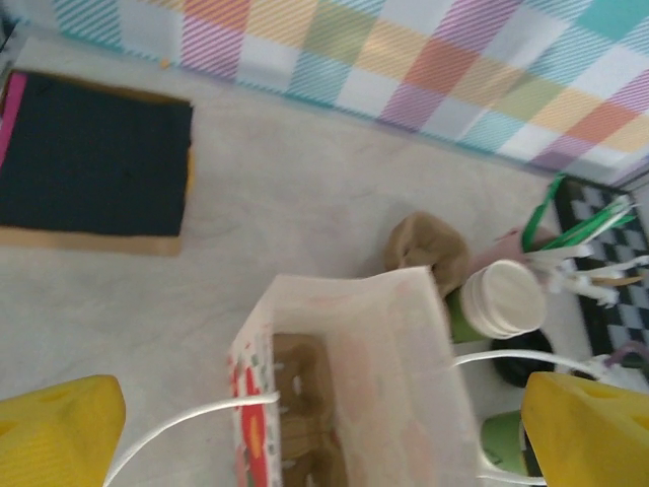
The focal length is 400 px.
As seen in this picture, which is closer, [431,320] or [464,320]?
[431,320]

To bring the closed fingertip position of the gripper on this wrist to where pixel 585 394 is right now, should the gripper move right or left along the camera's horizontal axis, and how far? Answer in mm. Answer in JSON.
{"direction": "right", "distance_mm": 51}

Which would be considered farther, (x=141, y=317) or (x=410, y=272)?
(x=141, y=317)

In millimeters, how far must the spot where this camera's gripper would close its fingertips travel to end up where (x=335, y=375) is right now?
381

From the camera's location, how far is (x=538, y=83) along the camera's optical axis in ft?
2.159

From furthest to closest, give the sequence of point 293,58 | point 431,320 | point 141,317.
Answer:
1. point 293,58
2. point 141,317
3. point 431,320

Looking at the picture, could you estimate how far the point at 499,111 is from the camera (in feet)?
2.346

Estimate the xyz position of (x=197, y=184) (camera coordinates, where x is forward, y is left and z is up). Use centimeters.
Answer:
(54.9, 16.8, 8.4)

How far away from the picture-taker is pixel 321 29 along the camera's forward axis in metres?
0.582

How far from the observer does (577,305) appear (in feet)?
2.287

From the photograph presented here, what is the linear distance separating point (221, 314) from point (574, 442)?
0.448 metres

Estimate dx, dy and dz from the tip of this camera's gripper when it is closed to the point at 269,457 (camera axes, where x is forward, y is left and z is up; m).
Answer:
(0.174, 0.034, -0.108)

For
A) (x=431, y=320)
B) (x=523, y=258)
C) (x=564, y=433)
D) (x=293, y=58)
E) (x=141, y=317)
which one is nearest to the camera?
(x=564, y=433)

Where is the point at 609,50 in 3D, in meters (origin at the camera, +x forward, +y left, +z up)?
(0.601, -0.443, 0.296)

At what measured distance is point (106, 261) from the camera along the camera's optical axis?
46.9 centimetres

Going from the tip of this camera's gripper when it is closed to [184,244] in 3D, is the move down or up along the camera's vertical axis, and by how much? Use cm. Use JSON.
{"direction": "up", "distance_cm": 3.6}

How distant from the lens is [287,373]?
48.0 centimetres

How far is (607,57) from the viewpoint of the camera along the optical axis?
61.1 cm

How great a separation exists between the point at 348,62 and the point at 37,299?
1.764 ft

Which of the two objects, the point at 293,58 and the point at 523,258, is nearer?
the point at 523,258

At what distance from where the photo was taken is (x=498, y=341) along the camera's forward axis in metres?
0.576

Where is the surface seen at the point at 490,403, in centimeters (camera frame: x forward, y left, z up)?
(56.2, -24.4, -22.5)

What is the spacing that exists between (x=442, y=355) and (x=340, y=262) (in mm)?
312

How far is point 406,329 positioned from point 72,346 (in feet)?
1.157

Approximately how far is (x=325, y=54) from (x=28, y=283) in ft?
1.667

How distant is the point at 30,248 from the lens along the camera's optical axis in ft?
1.462

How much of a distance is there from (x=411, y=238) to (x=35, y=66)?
58.1 cm
